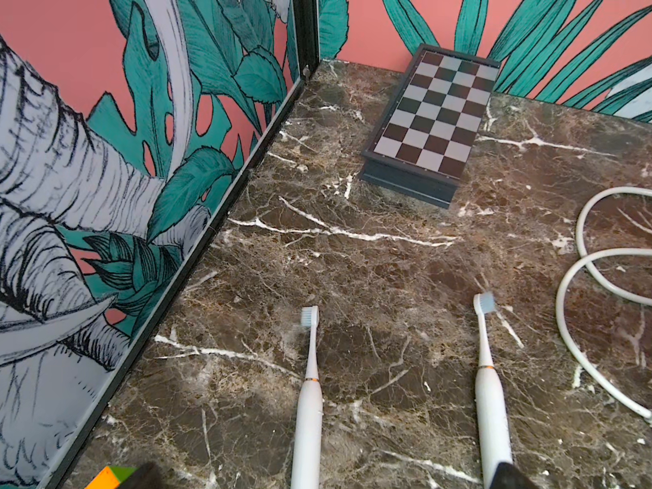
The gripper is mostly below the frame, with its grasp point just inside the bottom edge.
Measured sideways from the fingers, the position of the electric toothbrush at x=492, y=409 is 6 in right.
The along-axis distance from the fingertips to the electric toothbrush at x=492, y=409 works out to 6 in.
